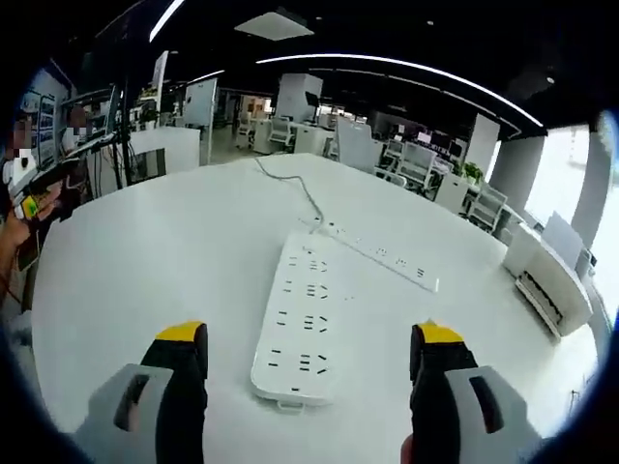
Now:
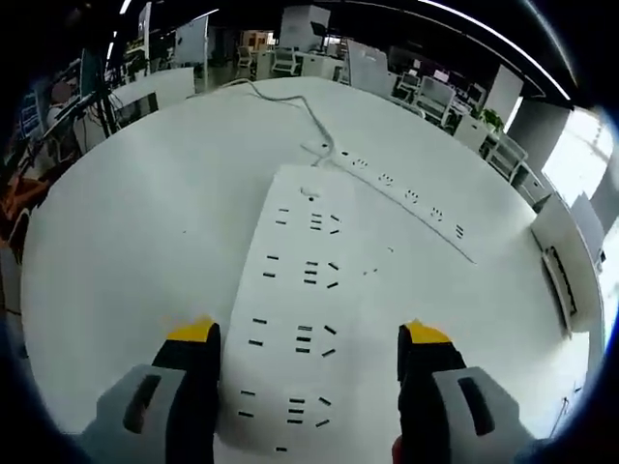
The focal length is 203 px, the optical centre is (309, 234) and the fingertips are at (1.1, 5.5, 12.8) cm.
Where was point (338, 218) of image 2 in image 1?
[326, 263]
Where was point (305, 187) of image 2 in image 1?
[305, 245]
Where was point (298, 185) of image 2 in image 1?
[300, 244]
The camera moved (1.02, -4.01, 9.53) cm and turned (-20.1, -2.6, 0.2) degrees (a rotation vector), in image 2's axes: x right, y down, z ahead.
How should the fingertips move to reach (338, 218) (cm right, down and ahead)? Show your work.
Same point in image 1: (326, 263)
Lens distortion: small
With the camera's turn undone = (326, 263) rotated by (20.1, 2.6, -0.2) degrees = (336, 191)
Disparity in y = 191 - 218 = -27 px
Pixels from centre = 191 - 234 = -43 px
Depth = (focal length * move down - pixels from centre * move ahead) / disparity = (203 * (-4.01) - (-43) * 9.53) / (-27) = (-814.03 - (-409.79)) / (-27) = -404.24 / (-27) = 15.0 cm
Right of the camera = (x - centre x) * depth / focal length = (338 - 309) * 15.0 / 203 = 2.1 cm
Down from the camera = (y - centre y) * depth / focal length = (218 - 234) * 15.0 / 203 = -1.2 cm
Offset = (right, down, depth) - fingertips = (2.1, -1.2, 15.0) - (1.1, 5.5, 12.8) = (1.0, -6.7, 2.2) cm
If I closed now, would that point be between the fingertips? no
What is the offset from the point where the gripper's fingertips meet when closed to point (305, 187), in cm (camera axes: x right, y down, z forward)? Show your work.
Same point in image 1: (305, 245)
Lens distortion: too large to triangulate
Depth ~ 16.2 cm
Right of the camera ~ -0.4 cm
Down from the camera ~ -3.9 cm
Offset = (right, down, depth) - fingertips = (-0.4, -3.9, 16.2) - (1.1, 5.5, 12.8) = (-1.5, -9.4, 3.4) cm
If I closed now, would that point be between the fingertips? no
